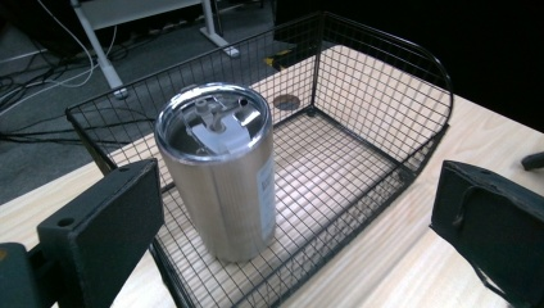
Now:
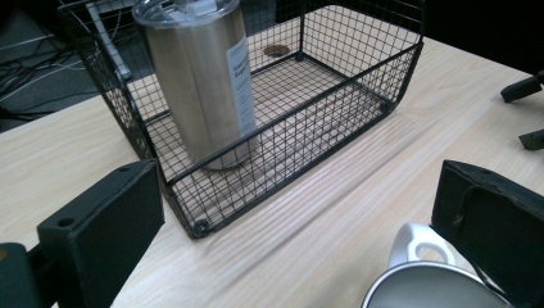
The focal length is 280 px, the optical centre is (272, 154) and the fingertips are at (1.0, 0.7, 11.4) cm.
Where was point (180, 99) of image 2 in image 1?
[203, 214]
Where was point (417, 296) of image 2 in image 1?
out of view
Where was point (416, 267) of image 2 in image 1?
out of view
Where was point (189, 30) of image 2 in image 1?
[219, 165]
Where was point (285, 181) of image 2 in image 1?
[307, 274]
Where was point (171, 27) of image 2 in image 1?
[201, 164]
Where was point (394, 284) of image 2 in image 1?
out of view
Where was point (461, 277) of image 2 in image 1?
out of view
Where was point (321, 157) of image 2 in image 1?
[342, 243]
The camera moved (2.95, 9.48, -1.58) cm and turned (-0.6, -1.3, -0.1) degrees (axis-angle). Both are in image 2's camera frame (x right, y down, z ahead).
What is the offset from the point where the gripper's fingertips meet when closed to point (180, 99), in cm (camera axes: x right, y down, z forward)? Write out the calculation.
Same point in image 1: (203, 214)
Lens distortion: small
With the camera's turn undone = (203, 214) rotated by (0.6, 1.3, 0.1) degrees = (210, 211)
Parallax in y = 211 - 99 = 112 px
Pixels from centre = 211 - 154 = 57 px
Depth = (focal length * move down - pixels from centre * move ahead) / parallax = (280 * 9.48 - 57 * (-1.58)) / 112 = (2654.4 - (-90.06)) / 112 = 2744.46 / 112 = 24.5 cm
Right of the camera = (x - centre x) * depth / focal length = (180 - 272) * 24.5 / 280 = -8.1 cm
Down from the camera = (y - centre y) * depth / focal length = (99 - 154) * 24.5 / 280 = -4.8 cm
Offset = (right, down, depth) - fingertips = (-8.1, -4.8, 24.5) - (1.0, 0.7, 11.4) = (-9.1, -5.5, 13.1) cm
Would the fingertips close on that exact spot? no
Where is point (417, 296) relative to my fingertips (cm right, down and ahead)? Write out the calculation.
Same point in image 1: out of view, so can't triangulate
Estimated depth: about 15.9 cm
Right of the camera: about 8.3 cm
Down from the camera: about 8.2 cm
Offset = (right, down, depth) - fingertips = (8.3, 8.2, 15.9) - (1.0, 0.7, 11.4) = (7.3, 7.5, 4.5) cm
Would the fingertips close on that exact spot? no
